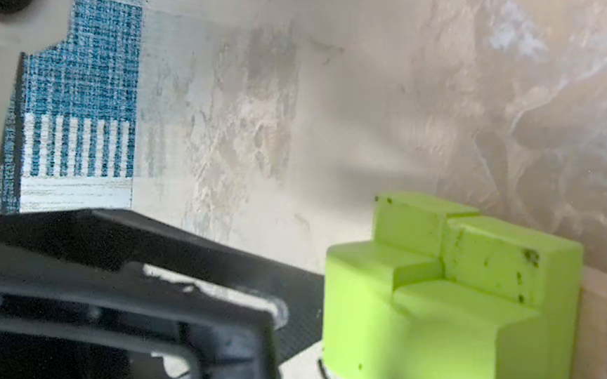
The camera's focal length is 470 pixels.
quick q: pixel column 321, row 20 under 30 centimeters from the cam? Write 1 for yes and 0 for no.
1

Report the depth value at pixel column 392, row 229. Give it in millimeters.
About 127 millimeters

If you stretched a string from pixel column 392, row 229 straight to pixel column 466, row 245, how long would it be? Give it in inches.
About 1.1 inches

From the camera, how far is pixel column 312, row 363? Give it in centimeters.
About 23.5 centimeters

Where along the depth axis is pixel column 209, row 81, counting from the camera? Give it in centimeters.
About 38.3 centimeters

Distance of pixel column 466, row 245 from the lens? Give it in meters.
About 0.103 meters

